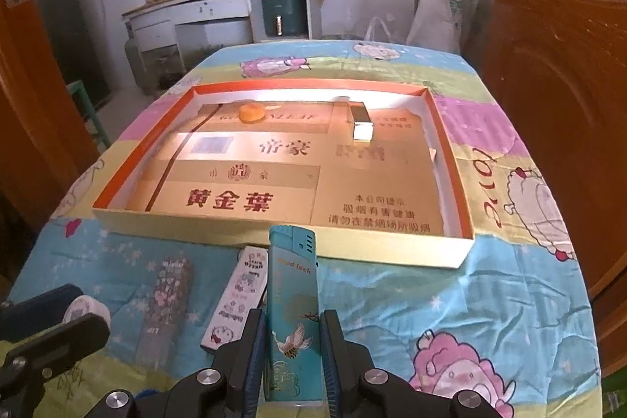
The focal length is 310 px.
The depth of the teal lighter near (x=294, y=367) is 11.0 centimeters.
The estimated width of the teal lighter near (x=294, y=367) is 2.1 centimeters.
